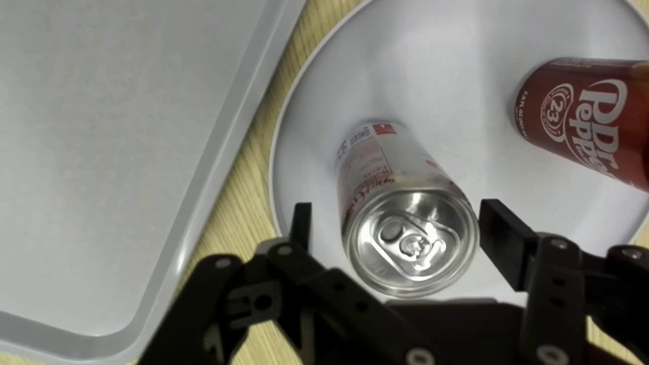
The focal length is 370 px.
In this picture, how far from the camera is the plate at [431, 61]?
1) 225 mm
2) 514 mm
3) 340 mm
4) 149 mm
1)
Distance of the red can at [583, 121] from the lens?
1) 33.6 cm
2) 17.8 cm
2)
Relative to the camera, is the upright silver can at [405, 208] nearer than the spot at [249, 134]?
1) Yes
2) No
1)
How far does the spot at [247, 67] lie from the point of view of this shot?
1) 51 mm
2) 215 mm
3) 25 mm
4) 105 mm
2)
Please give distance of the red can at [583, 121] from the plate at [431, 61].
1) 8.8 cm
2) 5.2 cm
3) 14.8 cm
1)
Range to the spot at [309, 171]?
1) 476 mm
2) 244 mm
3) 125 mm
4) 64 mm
2)
